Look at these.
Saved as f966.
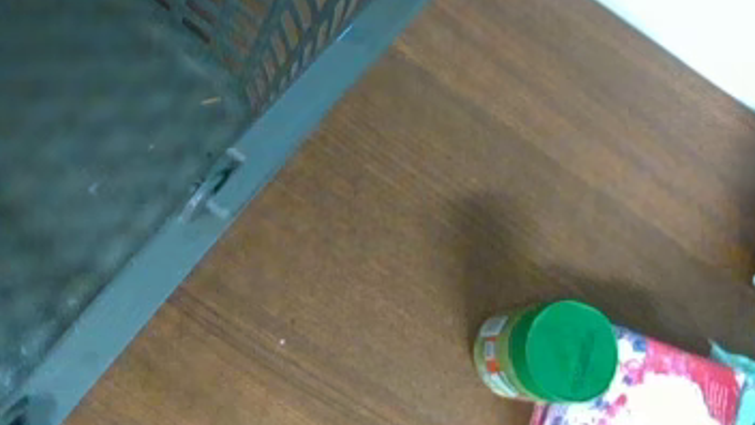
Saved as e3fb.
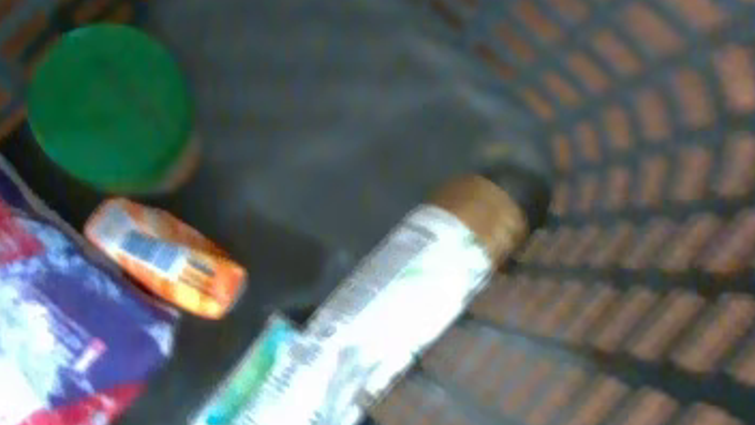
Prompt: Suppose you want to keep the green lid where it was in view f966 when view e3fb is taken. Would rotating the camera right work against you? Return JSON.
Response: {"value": "yes"}

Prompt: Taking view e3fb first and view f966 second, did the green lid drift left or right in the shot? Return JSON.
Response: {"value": "right"}

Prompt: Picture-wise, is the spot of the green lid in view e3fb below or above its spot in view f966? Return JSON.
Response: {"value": "above"}

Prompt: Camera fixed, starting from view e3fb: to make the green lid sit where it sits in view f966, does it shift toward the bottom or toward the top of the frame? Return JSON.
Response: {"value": "toward the bottom"}

